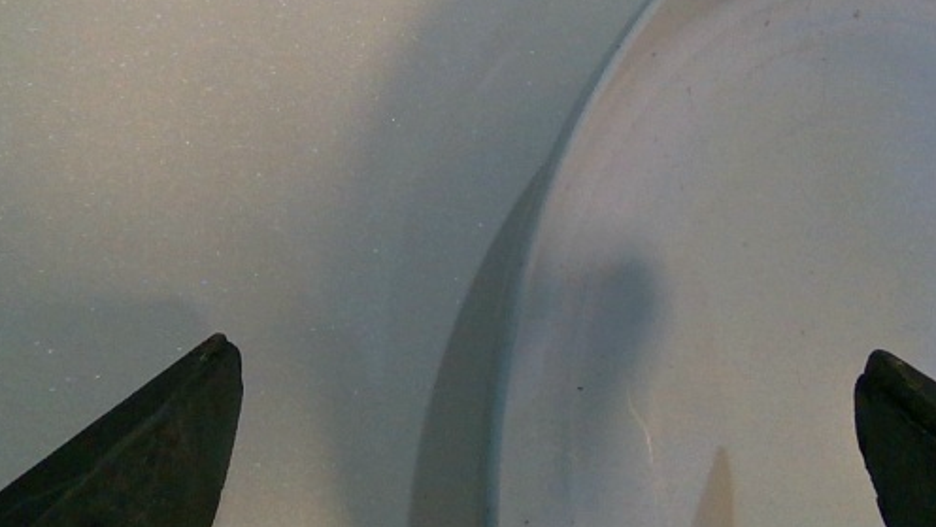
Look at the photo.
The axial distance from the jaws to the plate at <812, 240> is 40mm.
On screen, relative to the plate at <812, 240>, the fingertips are lower.
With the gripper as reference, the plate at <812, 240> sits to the right.
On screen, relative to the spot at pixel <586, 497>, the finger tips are higher.
